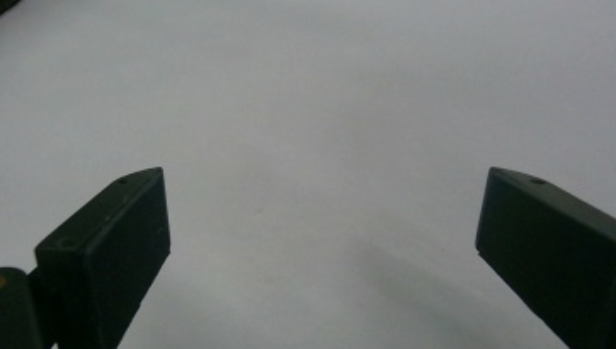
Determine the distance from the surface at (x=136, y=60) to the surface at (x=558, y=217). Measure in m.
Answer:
Best guess: 0.234 m.
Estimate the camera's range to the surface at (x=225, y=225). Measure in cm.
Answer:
Maybe 16.5 cm.
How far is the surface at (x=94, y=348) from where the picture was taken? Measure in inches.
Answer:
That's 2.5 in.
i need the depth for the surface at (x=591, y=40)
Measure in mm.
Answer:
Estimated at 181 mm.
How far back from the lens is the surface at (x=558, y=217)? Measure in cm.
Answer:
Its depth is about 7.4 cm.
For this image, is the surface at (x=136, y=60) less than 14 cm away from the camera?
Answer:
No.
